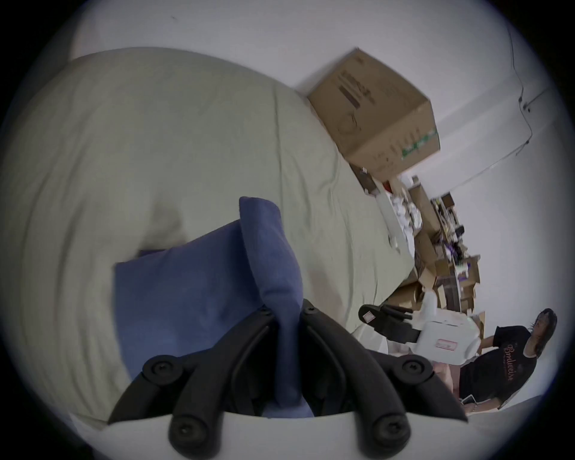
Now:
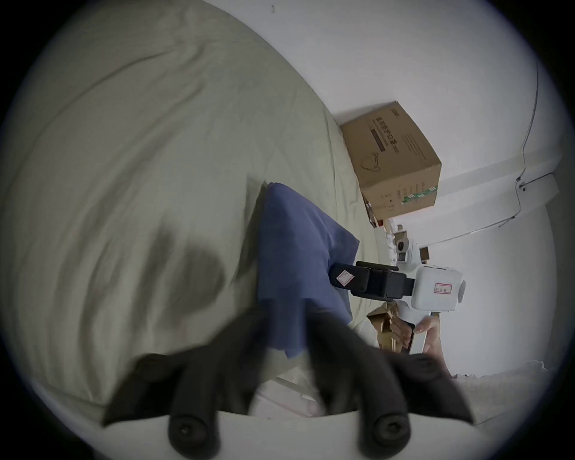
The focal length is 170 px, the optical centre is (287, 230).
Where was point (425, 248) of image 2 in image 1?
[447, 195]
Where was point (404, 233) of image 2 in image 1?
[419, 187]
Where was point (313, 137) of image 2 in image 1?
[239, 133]
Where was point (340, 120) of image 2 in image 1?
[304, 89]
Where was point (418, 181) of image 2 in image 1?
[411, 128]
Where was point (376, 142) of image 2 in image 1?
[348, 99]
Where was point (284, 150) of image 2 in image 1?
[172, 187]
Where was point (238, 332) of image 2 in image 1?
on the gripper
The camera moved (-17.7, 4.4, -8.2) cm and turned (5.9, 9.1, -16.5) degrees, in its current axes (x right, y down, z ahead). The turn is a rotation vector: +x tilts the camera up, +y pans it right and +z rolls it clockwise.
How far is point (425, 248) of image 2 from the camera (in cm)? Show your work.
Same point in image 1: (447, 195)
Lens distortion: too large to triangulate
Estimated depth ≈ 239.8 cm
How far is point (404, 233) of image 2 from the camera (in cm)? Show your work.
Same point in image 1: (419, 187)
Lens distortion: too large to triangulate
Estimated depth ≈ 161.7 cm
